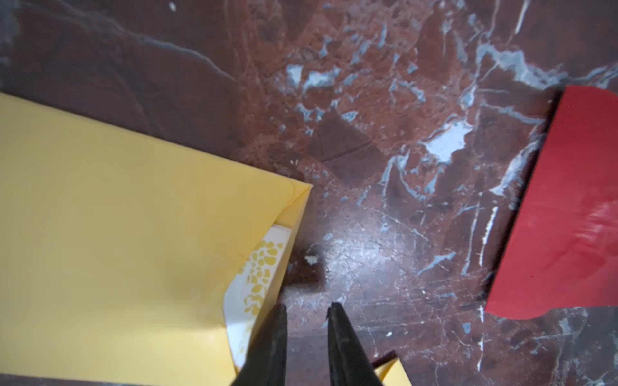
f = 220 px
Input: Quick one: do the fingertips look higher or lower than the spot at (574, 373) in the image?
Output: Higher
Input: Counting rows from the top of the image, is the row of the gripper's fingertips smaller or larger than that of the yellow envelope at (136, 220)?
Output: Larger
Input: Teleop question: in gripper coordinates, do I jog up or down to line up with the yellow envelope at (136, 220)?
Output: Up
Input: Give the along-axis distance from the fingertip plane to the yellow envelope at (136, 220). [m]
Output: About 0.006 metres
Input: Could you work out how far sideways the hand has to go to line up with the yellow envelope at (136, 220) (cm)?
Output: Left 6.5 centimetres
